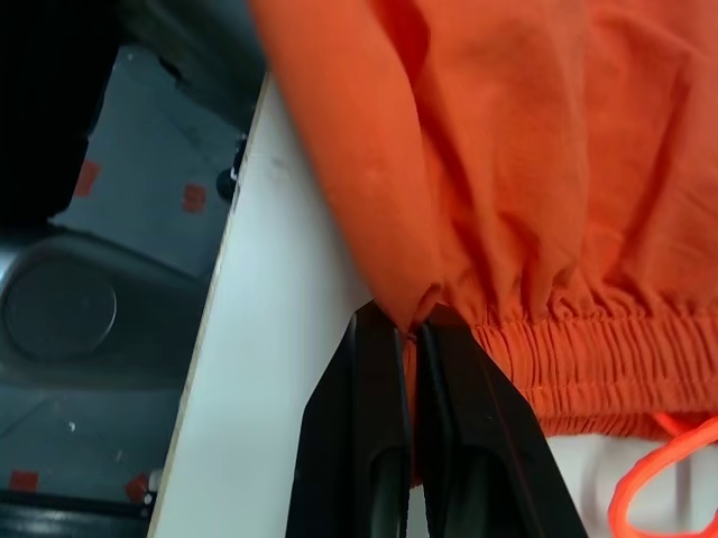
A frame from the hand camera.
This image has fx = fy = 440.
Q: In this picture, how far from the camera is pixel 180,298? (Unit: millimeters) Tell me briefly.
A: The distance between the lens and pixel 180,298 is 323 mm.
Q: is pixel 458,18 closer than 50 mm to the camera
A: No.
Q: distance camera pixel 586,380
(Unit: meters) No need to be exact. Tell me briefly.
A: Pixel 586,380 sits 0.09 m from the camera.
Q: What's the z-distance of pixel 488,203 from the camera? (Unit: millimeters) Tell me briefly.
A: From where the picture was taken, pixel 488,203 is about 95 mm away.
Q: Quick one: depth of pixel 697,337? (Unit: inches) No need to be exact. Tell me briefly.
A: The camera is separated from pixel 697,337 by 4 in.
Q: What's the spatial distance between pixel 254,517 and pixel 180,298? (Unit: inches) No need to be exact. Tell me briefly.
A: Between pixel 254,517 and pixel 180,298, the distance is 9 in.
